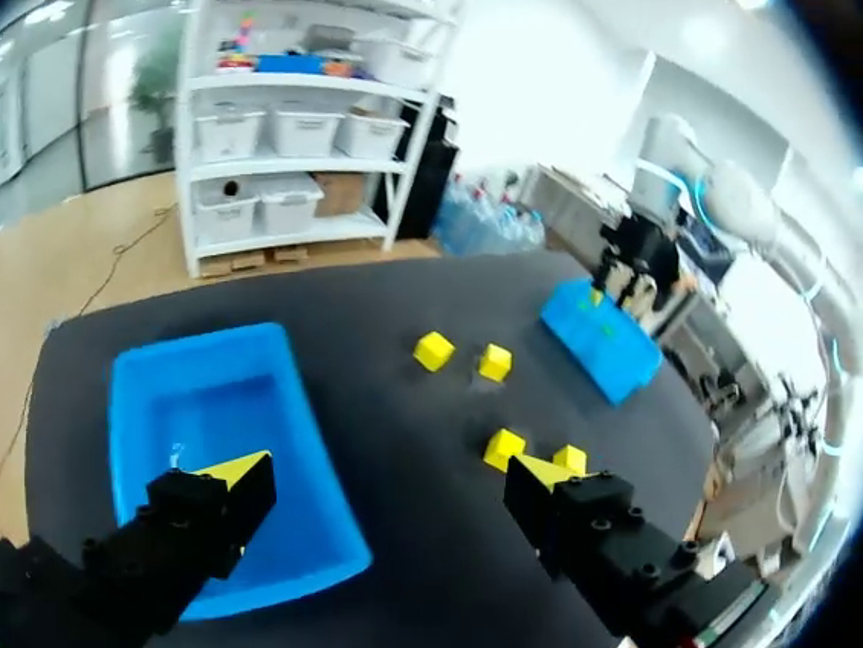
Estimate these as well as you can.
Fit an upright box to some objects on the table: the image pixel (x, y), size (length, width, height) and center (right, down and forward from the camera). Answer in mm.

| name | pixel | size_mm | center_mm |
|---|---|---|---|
| yellow cube | [434, 350] | [39, 31, 30] | [2, 37, 396] |
| yellow cube | [495, 364] | [40, 31, 30] | [82, 53, 420] |

